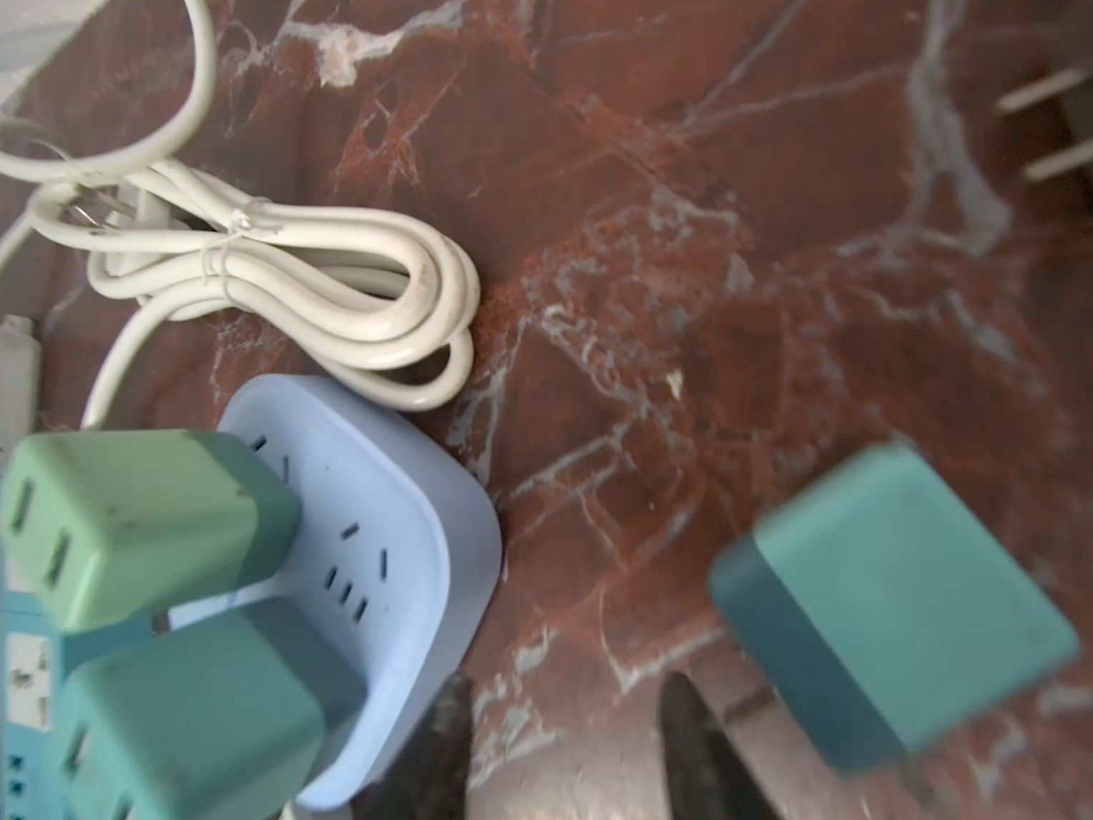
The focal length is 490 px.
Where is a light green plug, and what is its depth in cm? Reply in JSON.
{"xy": [141, 521], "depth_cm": 10.3}
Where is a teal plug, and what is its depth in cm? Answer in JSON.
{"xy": [203, 721], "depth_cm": 9.8}
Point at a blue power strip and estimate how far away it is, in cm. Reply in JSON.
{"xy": [41, 655], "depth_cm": 19.3}
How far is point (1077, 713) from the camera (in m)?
0.095
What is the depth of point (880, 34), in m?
0.111
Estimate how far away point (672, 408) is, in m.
0.127
